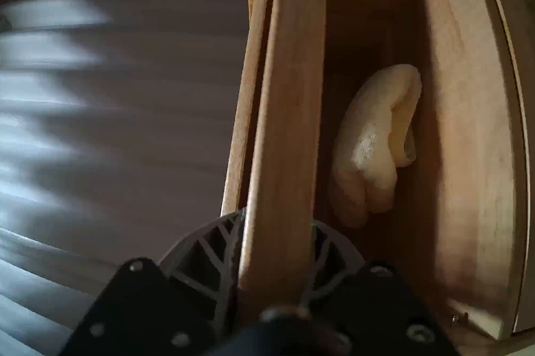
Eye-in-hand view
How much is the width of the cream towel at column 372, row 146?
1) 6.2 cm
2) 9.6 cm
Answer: 2
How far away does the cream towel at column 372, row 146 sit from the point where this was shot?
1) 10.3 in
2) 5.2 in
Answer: 1
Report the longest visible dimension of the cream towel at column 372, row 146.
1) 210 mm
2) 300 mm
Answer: 1
